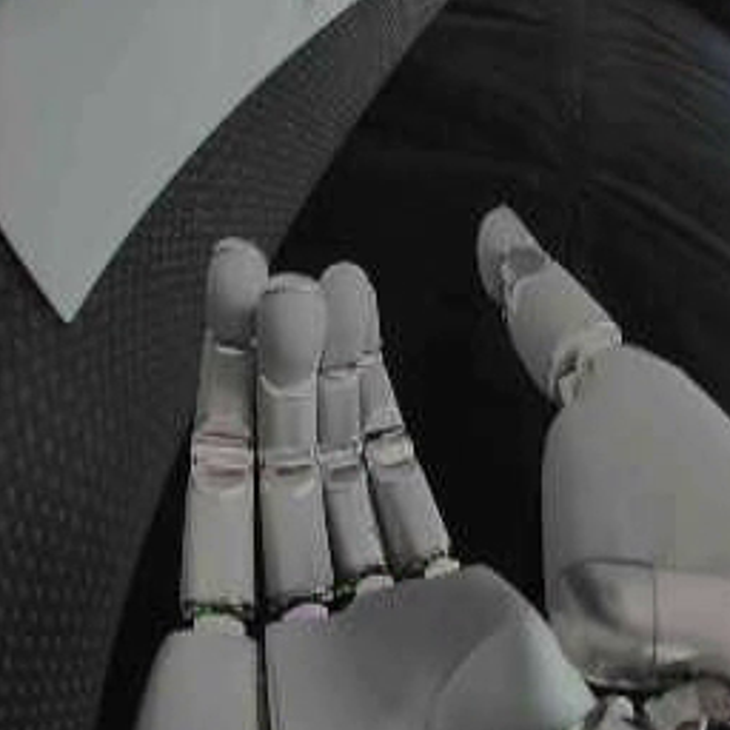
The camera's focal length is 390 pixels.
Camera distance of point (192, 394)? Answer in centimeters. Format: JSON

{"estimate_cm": 27.2}

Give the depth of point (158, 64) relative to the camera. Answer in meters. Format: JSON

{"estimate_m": 0.148}

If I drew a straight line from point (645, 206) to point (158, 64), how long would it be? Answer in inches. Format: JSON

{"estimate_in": 48.2}

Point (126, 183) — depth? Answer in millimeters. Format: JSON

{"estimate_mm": 162}

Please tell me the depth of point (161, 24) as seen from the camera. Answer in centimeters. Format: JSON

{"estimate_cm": 13.8}

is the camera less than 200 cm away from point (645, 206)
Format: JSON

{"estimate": true}

